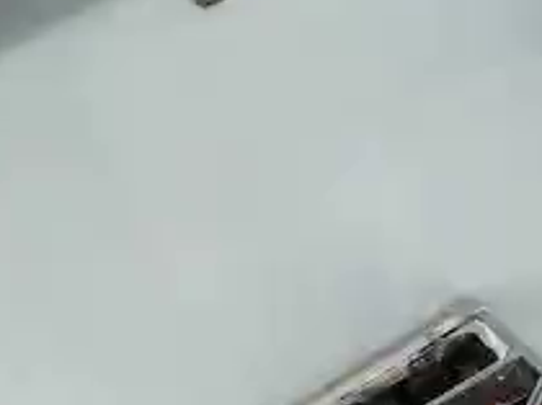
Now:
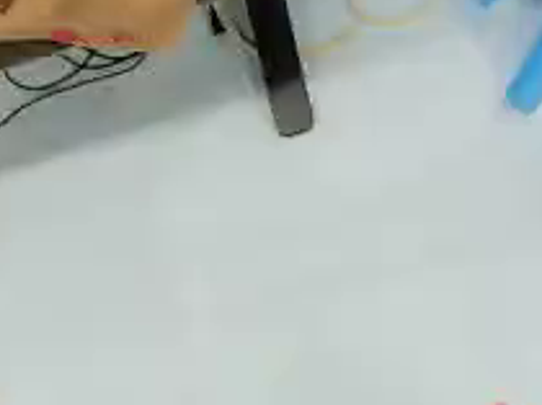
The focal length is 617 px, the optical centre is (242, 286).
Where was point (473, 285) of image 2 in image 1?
[407, 128]
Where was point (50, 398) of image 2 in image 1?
[27, 303]
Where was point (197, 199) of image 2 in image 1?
[128, 86]
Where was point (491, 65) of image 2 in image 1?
out of view
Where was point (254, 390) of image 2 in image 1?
[216, 262]
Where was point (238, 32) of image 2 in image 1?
out of view
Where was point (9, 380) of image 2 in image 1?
out of view
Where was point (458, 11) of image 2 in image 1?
out of view
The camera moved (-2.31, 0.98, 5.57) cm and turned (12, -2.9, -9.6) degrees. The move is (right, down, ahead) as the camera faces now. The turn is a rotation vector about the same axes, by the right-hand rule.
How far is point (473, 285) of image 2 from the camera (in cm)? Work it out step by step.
In image 1: (407, 128)
Lens distortion: small
Without the rotation = (407, 128) rotated by (-12, 2.9, 9.6) degrees = (449, 290)
Parallax in x = 449 - 473 = -24 px
Pixels from centre = 449 - 242 = 207 px
Depth = (focal length × move right - pixels from centre × move ahead) / parallax = (617 × (-2.31) - 207 × 5.57) / (-24) = (-1425.27 - 1152.99) / (-24) = -2578.26 / (-24) = 107.4 cm
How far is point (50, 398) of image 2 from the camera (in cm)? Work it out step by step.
In image 1: (27, 303)
Lens distortion: small
Without the rotation = (27, 303) rotated by (-12, 2.9, 9.6) degrees = (46, 399)
Parallax in x = 46 - 50 = -4 px, too small to triangulate
Estimated depth ≈ 118.5 cm
